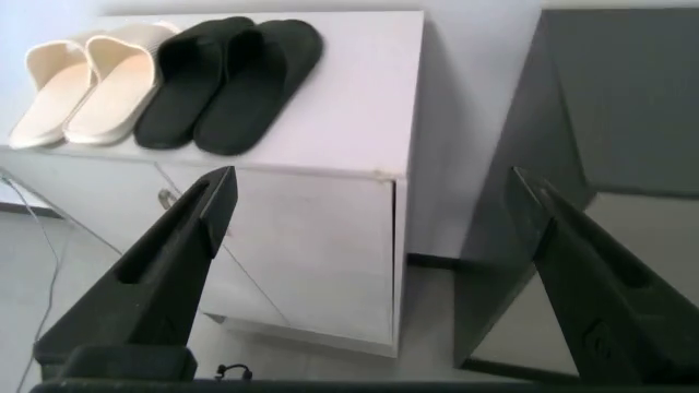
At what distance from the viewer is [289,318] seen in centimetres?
70.9

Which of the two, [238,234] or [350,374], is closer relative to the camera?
[238,234]

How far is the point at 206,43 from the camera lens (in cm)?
38.7

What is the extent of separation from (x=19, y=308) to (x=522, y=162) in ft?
4.209

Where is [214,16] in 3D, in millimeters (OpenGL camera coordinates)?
(-178, 240, -475)

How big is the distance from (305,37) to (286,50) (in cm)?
3.0

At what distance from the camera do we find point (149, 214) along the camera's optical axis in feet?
1.444

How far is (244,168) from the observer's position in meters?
0.340

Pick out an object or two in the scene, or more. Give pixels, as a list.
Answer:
- black slippers [224,81]

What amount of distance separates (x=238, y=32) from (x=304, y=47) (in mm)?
70

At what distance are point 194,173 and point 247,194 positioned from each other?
0.056 meters

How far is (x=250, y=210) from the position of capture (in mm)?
401

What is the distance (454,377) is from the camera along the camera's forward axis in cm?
80.9

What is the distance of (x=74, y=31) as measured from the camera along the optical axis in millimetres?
524

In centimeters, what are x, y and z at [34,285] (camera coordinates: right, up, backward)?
(-87.7, -25.1, -99.2)

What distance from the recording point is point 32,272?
1008 millimetres
